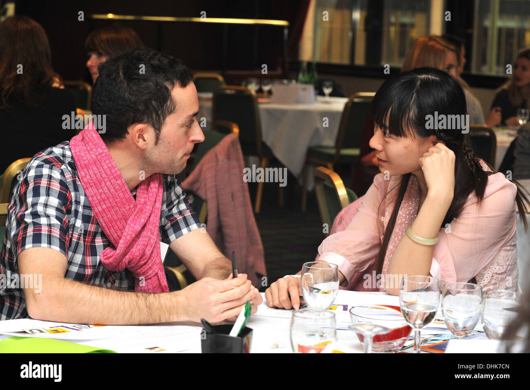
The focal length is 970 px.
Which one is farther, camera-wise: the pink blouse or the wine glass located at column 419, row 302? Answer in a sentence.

Ranking the pink blouse and the wine glass located at column 419, row 302 by depth, the farther comes out as the pink blouse.

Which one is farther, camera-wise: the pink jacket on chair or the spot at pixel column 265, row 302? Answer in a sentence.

Ranking the pink jacket on chair and the spot at pixel column 265, row 302 by depth, the farther comes out as the pink jacket on chair.

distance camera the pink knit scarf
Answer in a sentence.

The scene depth at the pink knit scarf is 1.96 meters.

